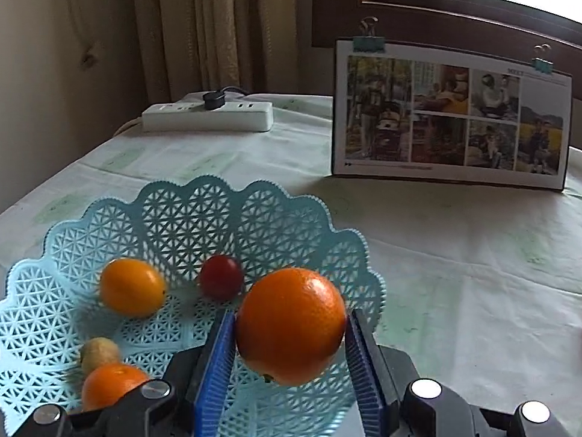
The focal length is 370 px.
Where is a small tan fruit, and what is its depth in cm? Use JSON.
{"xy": [99, 350], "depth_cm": 17.6}
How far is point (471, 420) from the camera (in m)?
0.063
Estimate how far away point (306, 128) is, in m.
0.487
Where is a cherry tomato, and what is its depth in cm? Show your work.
Pixel: (219, 277)
Edge pixels: (211, 299), (232, 257)
Apparent size = sqrt((232 - 211)**2 + (299 - 257)**2) = 47 px
Actual size ~ 3.0 cm
Depth = focal length * actual size / apparent size = 370 * 3.0 / 47 = 23.6 cm
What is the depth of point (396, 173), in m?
0.374
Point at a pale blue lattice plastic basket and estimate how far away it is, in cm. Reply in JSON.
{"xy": [52, 310], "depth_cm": 19.6}
